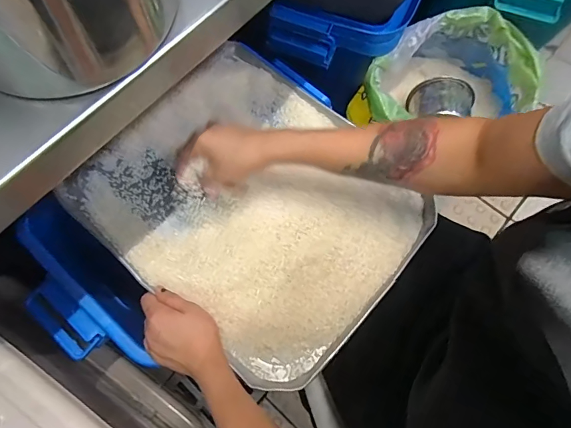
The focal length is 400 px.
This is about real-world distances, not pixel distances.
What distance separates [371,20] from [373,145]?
1.174 feet

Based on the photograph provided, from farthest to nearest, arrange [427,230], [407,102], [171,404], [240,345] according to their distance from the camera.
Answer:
[407,102] → [171,404] → [427,230] → [240,345]

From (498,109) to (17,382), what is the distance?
90.4cm

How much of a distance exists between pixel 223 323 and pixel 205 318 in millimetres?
37

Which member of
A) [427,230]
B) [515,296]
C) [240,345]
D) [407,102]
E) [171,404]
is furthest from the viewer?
[407,102]

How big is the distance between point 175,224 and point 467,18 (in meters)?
0.583

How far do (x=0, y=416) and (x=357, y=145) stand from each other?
0.445m

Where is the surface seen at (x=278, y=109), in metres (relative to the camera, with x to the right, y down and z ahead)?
(-0.012, -0.158, 0.601)

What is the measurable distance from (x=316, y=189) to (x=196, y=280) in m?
0.199

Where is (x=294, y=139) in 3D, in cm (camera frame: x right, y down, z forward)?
(0.9, -8.0, 42.9)

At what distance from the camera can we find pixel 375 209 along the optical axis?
55.3 cm

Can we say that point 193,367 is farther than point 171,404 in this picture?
No

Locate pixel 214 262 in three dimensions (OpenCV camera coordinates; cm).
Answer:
(-9.0, 6.1, 49.6)

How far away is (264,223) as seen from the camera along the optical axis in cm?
51.0

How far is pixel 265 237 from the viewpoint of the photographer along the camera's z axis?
19.85 inches

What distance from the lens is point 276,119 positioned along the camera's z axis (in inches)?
23.47

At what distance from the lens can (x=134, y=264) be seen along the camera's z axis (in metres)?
0.501

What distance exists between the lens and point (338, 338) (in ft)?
1.638

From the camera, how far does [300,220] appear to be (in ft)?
1.689

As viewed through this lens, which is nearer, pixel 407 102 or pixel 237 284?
pixel 237 284

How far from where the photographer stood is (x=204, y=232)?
1.715ft

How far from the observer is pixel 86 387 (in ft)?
1.858

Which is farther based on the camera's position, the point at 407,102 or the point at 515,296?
the point at 407,102
